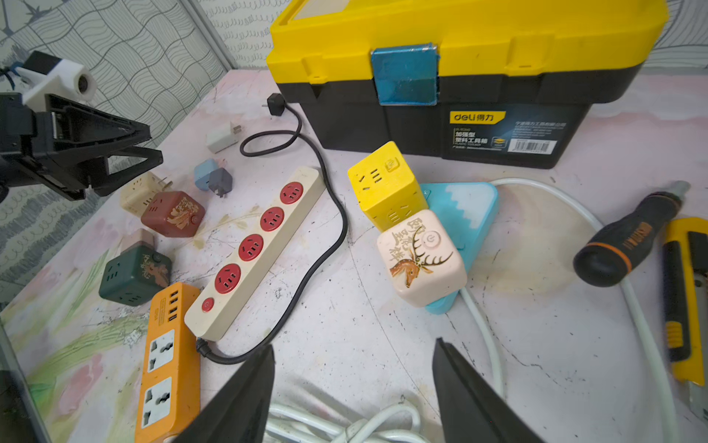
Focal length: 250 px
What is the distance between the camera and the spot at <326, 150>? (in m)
Depth: 0.430 m.
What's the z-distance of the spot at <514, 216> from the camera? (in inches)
11.2 in or so.
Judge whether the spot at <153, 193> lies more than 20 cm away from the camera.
yes
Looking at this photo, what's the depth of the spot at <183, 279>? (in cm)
I'd estimate 37.8 cm.
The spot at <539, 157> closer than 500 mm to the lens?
yes
